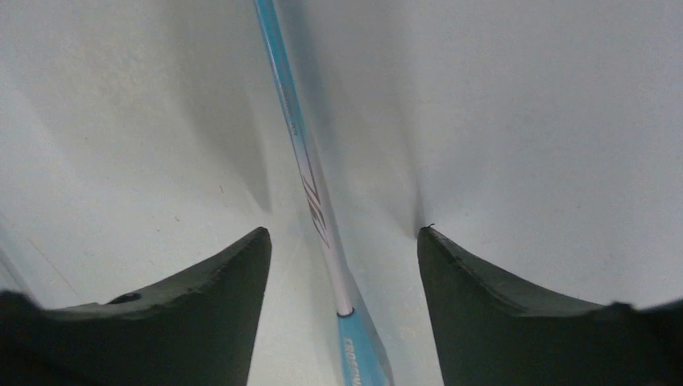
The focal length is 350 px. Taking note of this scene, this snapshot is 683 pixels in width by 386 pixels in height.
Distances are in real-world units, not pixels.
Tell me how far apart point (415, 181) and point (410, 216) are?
16mm

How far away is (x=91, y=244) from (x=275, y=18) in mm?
151

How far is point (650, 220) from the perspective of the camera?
0.133 m

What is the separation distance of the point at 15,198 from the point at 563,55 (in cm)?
25.5

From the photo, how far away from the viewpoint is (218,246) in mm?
168

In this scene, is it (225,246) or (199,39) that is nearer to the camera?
(199,39)

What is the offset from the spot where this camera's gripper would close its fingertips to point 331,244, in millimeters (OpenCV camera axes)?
(-5, 5, 8)

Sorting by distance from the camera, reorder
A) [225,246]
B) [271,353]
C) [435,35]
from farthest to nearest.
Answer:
[271,353] > [225,246] > [435,35]

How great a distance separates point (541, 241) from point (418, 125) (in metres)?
0.071

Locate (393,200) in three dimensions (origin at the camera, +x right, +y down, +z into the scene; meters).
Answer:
(0.020, 0.003, 0.146)

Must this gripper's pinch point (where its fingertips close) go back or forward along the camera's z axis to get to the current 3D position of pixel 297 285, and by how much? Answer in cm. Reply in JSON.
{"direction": "forward", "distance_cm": 2.0}

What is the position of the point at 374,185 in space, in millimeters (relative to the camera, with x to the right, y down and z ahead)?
(13, -3, 144)

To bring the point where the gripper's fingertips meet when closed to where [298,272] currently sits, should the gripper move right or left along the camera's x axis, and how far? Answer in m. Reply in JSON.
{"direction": "left", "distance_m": 0.021}

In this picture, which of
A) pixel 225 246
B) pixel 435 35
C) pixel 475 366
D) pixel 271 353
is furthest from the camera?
pixel 271 353

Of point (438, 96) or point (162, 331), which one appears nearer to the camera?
point (162, 331)

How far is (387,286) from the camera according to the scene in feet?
0.532

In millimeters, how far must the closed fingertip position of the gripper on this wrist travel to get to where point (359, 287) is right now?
32

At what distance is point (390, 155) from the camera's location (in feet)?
0.455

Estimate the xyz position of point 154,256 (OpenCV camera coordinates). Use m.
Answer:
(-0.098, 0.033, 0.177)

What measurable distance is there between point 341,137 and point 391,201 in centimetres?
3.4

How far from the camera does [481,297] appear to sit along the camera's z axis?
79 mm

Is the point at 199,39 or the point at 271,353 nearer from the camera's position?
the point at 199,39

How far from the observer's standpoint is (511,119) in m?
0.127

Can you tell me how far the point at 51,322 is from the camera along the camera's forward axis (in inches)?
1.65

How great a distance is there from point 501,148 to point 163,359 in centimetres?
12.5

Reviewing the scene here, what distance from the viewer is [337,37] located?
125 mm

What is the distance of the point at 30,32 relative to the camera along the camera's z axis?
0.142m
